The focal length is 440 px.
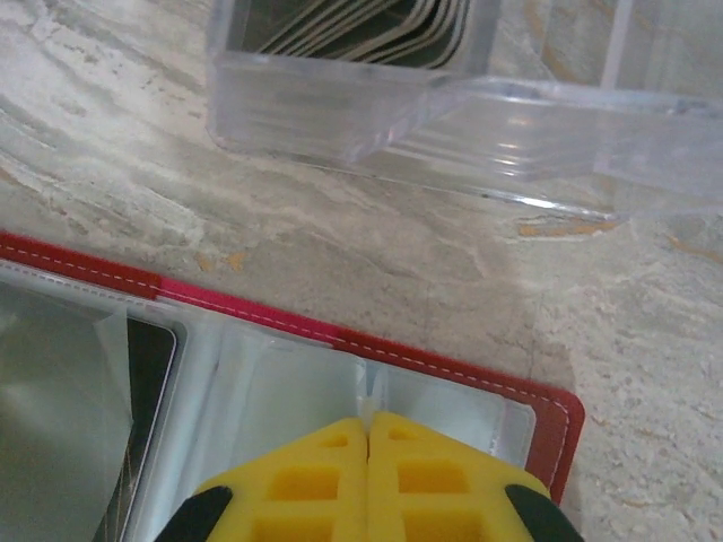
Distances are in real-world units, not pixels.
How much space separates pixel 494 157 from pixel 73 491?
0.398 feet

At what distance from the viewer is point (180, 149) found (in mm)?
102

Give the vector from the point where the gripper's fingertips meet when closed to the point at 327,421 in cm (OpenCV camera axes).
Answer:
(-0.9, -0.1, 0.8)

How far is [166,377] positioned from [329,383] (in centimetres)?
3.7

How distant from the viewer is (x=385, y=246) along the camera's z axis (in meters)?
0.101

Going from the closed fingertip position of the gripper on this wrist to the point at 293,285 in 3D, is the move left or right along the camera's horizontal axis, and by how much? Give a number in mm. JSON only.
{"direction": "left", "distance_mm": 17}

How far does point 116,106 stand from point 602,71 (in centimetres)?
11.2

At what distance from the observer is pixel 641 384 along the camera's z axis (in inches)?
3.94

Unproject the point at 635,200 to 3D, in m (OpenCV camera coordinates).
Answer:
(0.061, -0.016, 0.099)

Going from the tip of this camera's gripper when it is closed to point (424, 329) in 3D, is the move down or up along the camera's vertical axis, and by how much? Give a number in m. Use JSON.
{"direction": "up", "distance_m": 0.022}

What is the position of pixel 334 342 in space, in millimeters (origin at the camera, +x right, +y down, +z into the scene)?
(-6, 16, 102)

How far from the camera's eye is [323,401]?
0.101 metres

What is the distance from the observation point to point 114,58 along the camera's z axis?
10.2cm

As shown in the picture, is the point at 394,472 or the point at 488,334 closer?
the point at 394,472

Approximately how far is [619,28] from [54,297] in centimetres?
14.2

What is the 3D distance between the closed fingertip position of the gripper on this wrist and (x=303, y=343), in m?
0.025

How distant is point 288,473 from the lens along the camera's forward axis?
0.234 feet

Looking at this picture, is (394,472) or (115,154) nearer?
(394,472)

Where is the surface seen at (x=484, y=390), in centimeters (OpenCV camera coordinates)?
(2.8, 2.7, 10.1)

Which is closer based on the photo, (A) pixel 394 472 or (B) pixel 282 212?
(A) pixel 394 472

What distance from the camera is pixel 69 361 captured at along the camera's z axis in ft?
0.324

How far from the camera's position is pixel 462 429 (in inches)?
3.97

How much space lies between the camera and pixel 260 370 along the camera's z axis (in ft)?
0.332

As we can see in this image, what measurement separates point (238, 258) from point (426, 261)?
4.3 centimetres

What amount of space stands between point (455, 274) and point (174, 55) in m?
0.083
